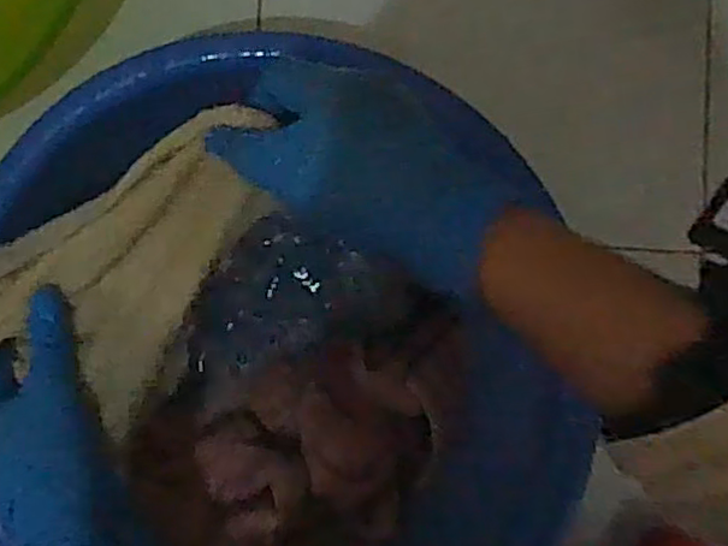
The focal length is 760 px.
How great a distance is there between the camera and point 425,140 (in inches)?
17.16

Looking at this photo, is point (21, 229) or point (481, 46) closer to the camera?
point (21, 229)

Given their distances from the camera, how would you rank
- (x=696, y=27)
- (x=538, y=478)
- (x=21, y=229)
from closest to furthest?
(x=21, y=229) < (x=538, y=478) < (x=696, y=27)

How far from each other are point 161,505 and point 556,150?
0.369 meters

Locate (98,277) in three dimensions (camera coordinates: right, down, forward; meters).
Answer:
(-0.138, 0.002, 0.372)

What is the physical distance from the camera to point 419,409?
0.499 metres

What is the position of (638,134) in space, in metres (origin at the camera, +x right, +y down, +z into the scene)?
(0.179, -0.101, 0.573)

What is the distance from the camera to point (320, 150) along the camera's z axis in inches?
17.44

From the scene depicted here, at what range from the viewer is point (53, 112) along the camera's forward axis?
0.411 meters

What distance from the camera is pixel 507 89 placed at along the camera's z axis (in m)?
0.577

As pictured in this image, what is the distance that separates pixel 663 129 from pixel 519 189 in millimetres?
189

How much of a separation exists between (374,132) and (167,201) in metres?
0.134

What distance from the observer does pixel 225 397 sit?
0.516 m

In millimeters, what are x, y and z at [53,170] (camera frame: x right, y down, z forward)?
(-181, -60, 409)

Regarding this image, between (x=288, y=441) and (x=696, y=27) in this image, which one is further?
(x=696, y=27)

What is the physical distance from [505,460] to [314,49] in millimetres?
257

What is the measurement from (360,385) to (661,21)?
0.322m

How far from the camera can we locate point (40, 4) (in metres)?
0.521

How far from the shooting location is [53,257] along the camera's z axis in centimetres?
37.4

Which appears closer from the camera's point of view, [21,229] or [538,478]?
[21,229]

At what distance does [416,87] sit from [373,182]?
0.061 meters

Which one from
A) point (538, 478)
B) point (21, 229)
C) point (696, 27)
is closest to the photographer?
point (21, 229)

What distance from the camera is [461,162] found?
1.435 ft
